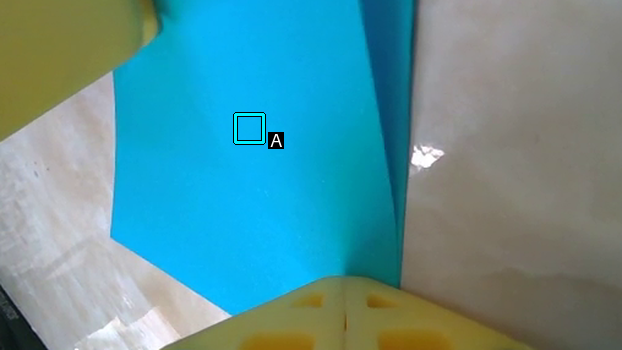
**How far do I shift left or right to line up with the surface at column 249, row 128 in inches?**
Left: 0.8 in

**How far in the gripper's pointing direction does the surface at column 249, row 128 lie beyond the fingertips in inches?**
Around 0.6 in

